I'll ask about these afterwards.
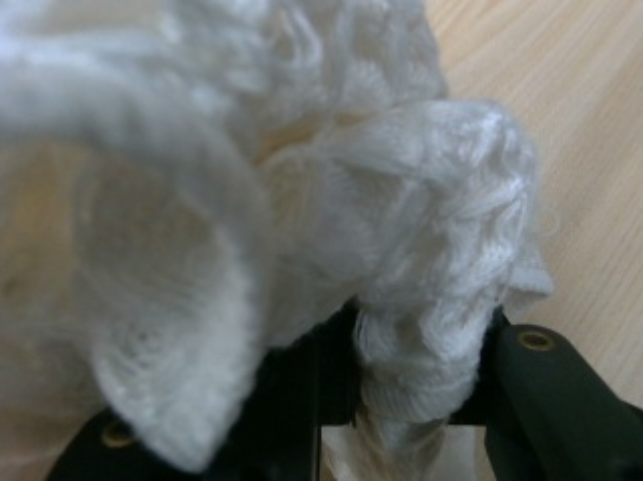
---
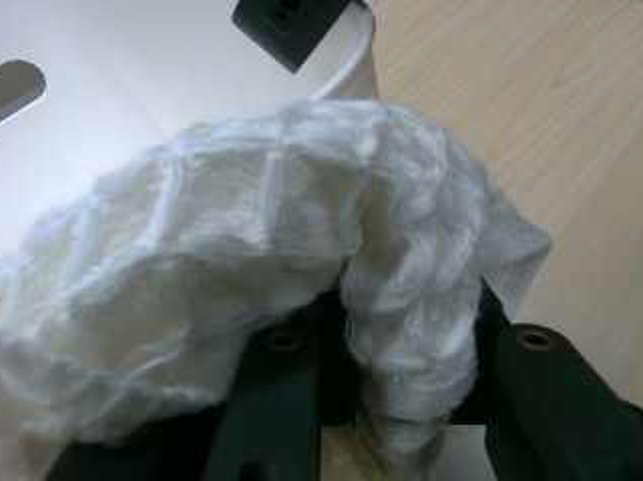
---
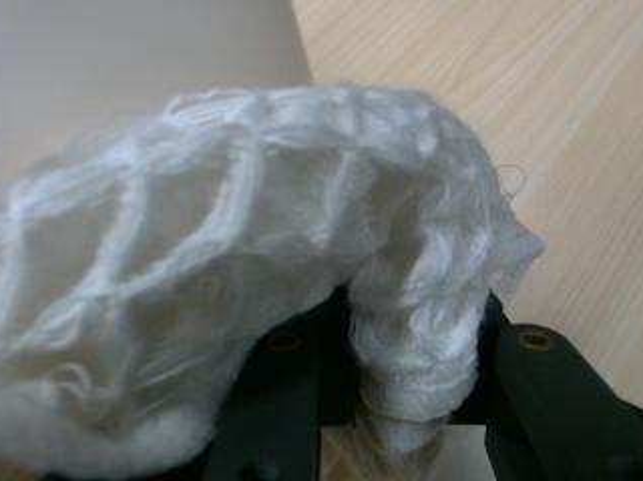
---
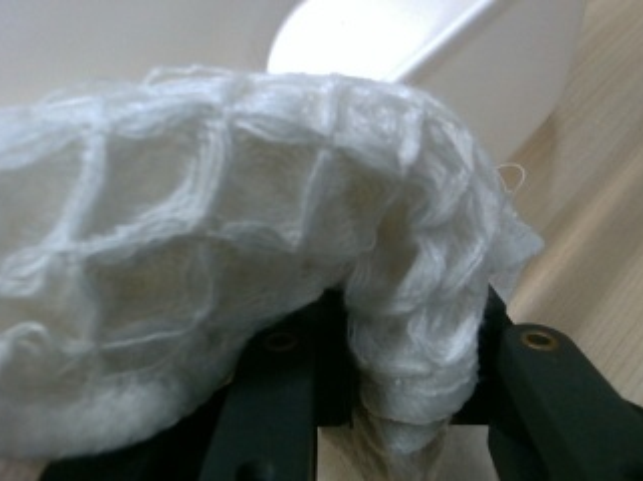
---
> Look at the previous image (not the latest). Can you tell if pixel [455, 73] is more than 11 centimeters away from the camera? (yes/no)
Yes.
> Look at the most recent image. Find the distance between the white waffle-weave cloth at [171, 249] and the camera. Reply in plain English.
Approximately 5.2 centimeters.
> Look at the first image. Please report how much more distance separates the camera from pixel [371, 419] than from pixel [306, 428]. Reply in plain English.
Something like 2.1 centimeters.
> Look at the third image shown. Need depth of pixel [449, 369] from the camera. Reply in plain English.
Maybe 6.9 centimeters.
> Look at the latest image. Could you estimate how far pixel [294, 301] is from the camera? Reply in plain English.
Roughly 6.8 centimeters from the viewpoint.
